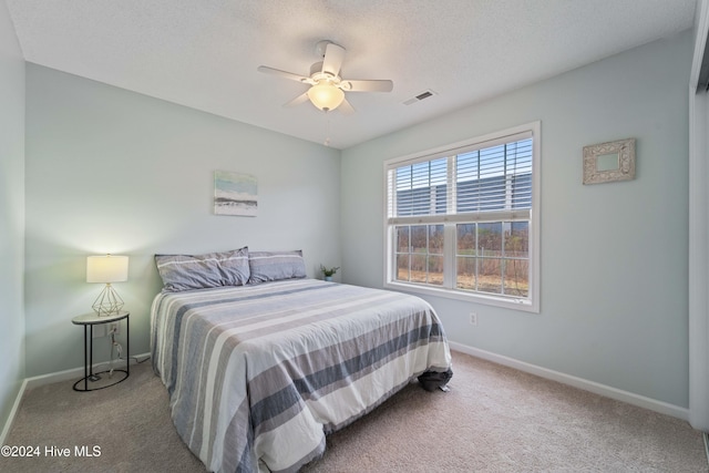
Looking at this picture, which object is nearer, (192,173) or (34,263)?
(34,263)

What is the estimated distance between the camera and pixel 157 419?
1915 mm

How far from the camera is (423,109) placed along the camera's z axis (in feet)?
10.3

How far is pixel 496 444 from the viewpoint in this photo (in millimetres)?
1714

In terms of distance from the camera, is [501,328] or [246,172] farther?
[246,172]

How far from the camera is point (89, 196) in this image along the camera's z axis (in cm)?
259

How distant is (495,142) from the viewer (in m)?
2.88

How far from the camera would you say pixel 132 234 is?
9.17 feet

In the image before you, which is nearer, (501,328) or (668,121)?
(668,121)

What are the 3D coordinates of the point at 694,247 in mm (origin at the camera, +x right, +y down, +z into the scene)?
(2105, 69, 1819)

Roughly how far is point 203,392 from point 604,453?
7.31 ft

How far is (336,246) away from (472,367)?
251 cm

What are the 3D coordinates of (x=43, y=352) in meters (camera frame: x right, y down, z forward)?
(-2.53, 0.95, 2.38)

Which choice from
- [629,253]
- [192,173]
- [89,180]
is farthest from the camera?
[192,173]

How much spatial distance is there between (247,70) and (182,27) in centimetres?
55

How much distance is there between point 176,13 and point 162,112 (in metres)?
1.41

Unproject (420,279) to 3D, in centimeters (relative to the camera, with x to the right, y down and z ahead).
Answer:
(81, 53, 362)

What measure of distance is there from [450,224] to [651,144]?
167 cm

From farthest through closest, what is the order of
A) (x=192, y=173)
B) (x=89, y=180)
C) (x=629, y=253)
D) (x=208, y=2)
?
1. (x=192, y=173)
2. (x=89, y=180)
3. (x=629, y=253)
4. (x=208, y=2)

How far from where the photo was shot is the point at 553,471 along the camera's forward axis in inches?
59.8

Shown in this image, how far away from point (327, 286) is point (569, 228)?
7.28 feet

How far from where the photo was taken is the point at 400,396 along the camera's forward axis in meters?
2.24

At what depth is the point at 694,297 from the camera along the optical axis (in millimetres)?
1819
